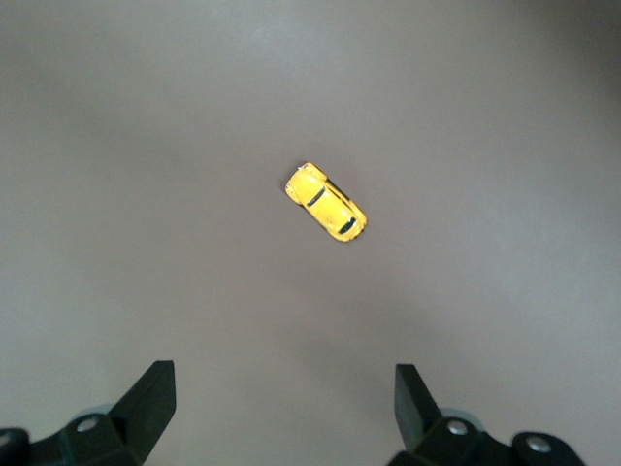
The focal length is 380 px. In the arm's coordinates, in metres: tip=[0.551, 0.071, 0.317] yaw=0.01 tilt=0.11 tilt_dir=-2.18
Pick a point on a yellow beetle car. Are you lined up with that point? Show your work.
Yellow beetle car: at (327, 202)
Spot straight below the gripper: (317, 230)
Error right in the image ≈ 0.013 m
Error up in the image ≈ 0.040 m
Image right, in the arm's axes = (cos(yaw), sin(yaw)) = (cos(0.01), sin(0.01)) = (1.000, 0.010)
Image up, in the arm's axes = (-sin(yaw), cos(yaw)) = (-0.010, 1.000)
Move = error right · image right + error up · image up = 0.013 · (1.000, 0.010) + 0.040 · (-0.010, 1.000) = (0.013, 0.040) m
Target = tip + move = (0.551, 0.071) + (0.013, 0.040) = (0.564, 0.111) m
Length of the move = √(0.013² + 0.040²) = 0.042 m
Lined up (within 0.02 m)? 0.042 ≥ 0.02, so no
